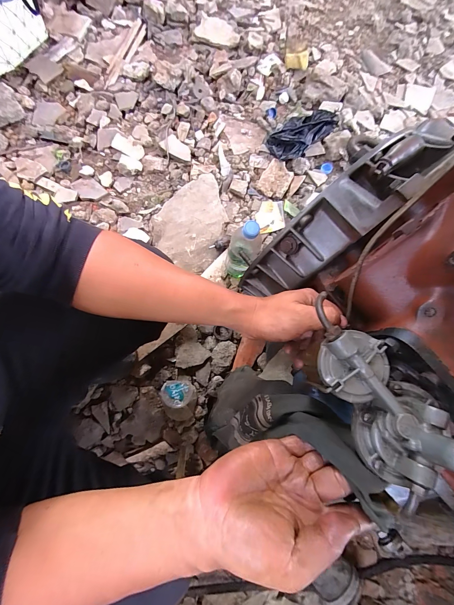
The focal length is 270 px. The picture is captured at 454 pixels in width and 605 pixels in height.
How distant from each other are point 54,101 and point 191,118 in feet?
1.442

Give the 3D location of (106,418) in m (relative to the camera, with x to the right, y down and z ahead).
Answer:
(-0.283, 0.270, 0.624)

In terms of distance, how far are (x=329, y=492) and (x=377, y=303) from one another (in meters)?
0.173

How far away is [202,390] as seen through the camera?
657mm

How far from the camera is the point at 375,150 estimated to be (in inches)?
12.23

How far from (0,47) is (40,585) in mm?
1191

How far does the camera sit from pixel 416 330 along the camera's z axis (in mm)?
229

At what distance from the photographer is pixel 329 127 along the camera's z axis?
76.2 centimetres

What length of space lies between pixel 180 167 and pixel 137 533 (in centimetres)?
85.7

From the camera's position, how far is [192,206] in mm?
768

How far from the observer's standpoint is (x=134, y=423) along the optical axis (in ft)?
2.025

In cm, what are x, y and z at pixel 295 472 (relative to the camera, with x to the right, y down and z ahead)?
(5.9, 14.5, 22.8)

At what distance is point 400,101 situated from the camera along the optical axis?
88.8 cm

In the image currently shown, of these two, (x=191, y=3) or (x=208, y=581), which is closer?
(x=208, y=581)

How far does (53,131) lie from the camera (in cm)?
80.9

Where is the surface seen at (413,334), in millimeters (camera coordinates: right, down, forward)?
(159, 27, 228)

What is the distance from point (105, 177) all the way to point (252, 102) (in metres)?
0.544

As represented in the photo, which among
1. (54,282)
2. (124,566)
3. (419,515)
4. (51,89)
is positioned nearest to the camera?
(124,566)

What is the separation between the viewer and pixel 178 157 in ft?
2.691

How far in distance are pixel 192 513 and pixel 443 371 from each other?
0.230m

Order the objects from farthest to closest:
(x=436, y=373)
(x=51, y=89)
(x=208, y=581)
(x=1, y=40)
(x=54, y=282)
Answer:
1. (x=51, y=89)
2. (x=1, y=40)
3. (x=208, y=581)
4. (x=54, y=282)
5. (x=436, y=373)

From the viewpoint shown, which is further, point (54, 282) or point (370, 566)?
point (370, 566)

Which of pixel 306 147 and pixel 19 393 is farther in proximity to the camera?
pixel 306 147
